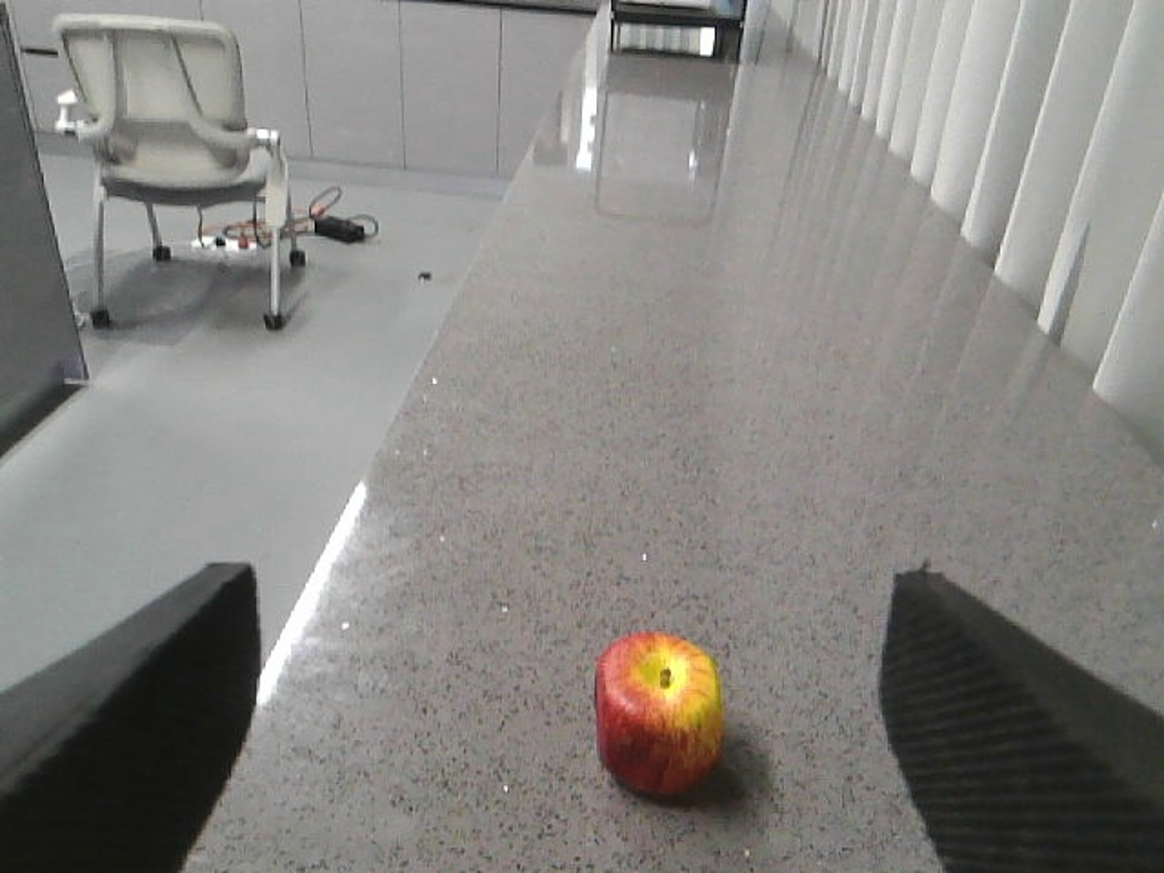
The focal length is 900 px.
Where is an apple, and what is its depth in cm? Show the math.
Position in the image: (657, 682)
Opposite edges: (597, 713), (722, 713)
Size in the image = 722 - 597 = 125 px
True size ≈ 6.1 cm
Distance = focal length * true size / size in the image = 900 * 6.1 / 125 = 43.9 cm
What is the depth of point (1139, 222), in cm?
87.8
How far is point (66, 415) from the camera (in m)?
2.249
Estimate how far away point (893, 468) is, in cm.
74.6
